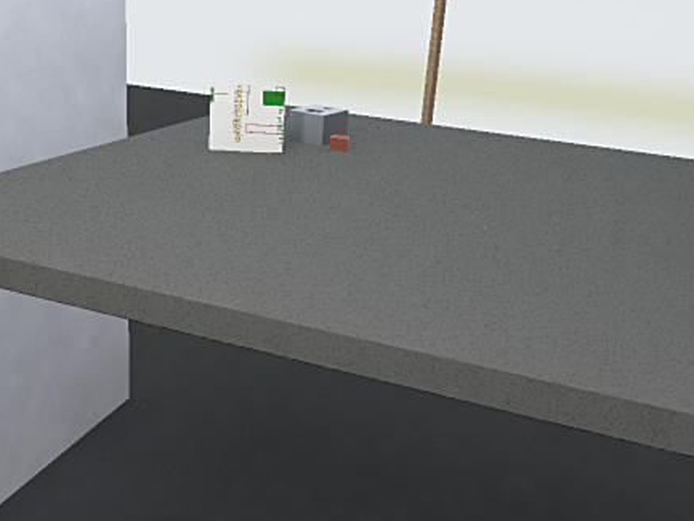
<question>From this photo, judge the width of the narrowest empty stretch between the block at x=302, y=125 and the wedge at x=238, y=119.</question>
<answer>11 millimeters</answer>
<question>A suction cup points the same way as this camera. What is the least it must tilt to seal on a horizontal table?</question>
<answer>69°</answer>
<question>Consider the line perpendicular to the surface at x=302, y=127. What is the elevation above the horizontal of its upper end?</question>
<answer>0°</answer>
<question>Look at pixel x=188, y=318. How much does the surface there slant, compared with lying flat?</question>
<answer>90°</answer>
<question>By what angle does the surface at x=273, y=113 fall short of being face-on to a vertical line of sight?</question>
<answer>90°</answer>
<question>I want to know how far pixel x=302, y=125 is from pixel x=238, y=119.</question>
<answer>120 millimeters</answer>
